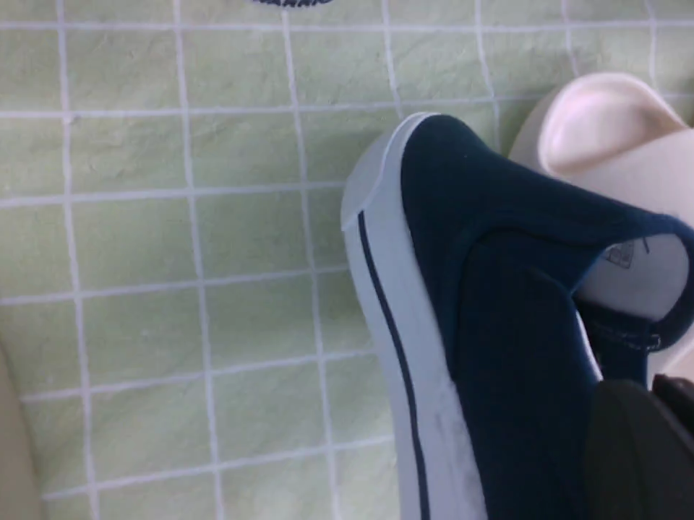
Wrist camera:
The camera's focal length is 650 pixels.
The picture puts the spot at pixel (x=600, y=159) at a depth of 295 mm.
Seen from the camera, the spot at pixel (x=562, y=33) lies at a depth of 334 mm.
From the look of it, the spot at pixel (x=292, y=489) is 279 mm from the camera.
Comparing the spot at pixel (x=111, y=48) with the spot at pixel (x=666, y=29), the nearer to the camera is the spot at pixel (x=111, y=48).
